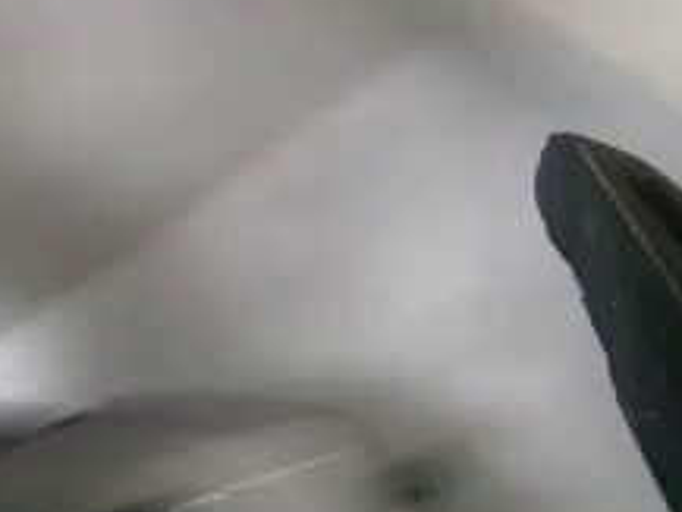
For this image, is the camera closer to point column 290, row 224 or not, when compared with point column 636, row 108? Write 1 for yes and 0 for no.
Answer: 0
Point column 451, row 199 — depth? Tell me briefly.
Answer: About 991mm.
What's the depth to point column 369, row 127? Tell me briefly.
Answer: About 1054mm from the camera.
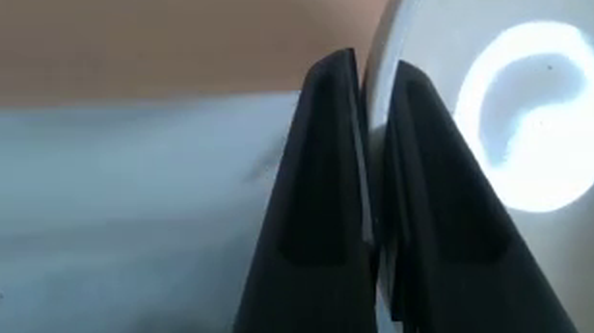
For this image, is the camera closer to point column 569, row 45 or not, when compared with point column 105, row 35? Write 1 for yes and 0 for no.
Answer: 1
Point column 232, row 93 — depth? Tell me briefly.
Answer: About 213mm.
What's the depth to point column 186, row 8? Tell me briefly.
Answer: About 214mm from the camera.
